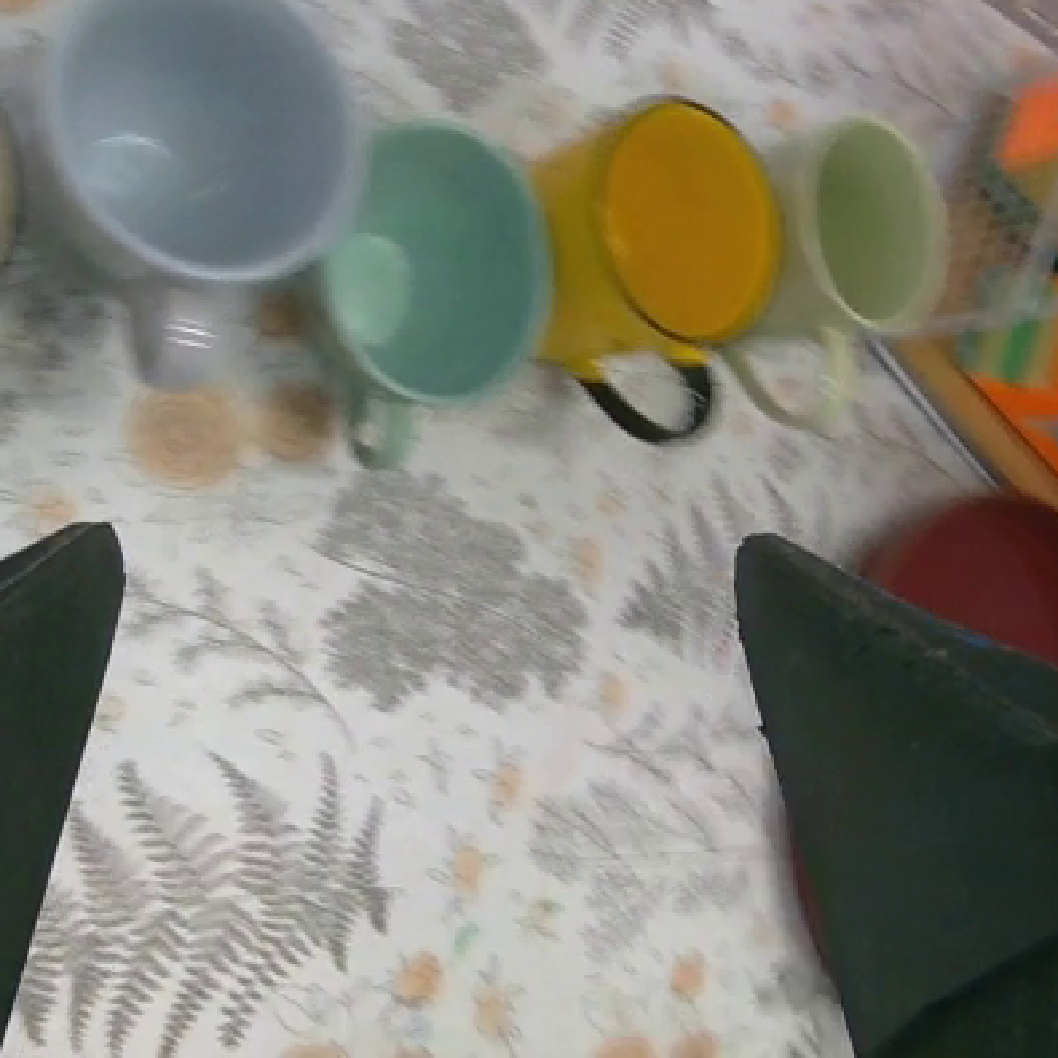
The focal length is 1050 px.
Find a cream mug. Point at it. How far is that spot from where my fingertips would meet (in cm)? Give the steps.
Where the fingertips would meet: pixel (424, 552), depth ≈ 14.9 cm
Cream mug: pixel (863, 274), depth ≈ 44.9 cm
Forward = object depth − fingertip depth = 44.9 − 14.9 = 30.0 cm
Right of the fingertips ≈ 18.6 cm
Down from the fingertips ≈ -8.3 cm
Distance = √(forward² + right² + down²) = √(30.0² + 18.6² + (-8.3)²) = 36.3 cm
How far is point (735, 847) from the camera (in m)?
0.48
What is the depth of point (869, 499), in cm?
54.0
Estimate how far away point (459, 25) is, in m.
0.43
